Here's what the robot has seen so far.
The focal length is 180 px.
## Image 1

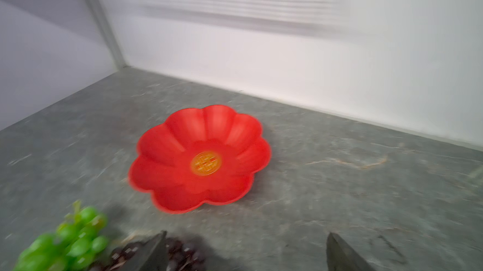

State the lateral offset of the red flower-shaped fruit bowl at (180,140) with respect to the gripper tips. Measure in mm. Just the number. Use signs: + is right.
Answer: -141
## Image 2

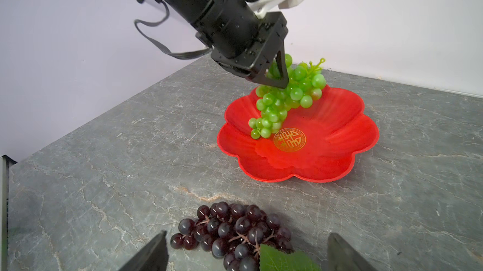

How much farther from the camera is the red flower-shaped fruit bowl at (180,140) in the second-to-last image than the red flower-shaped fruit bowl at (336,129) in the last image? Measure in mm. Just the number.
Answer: 78
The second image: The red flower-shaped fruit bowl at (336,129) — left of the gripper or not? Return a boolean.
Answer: false
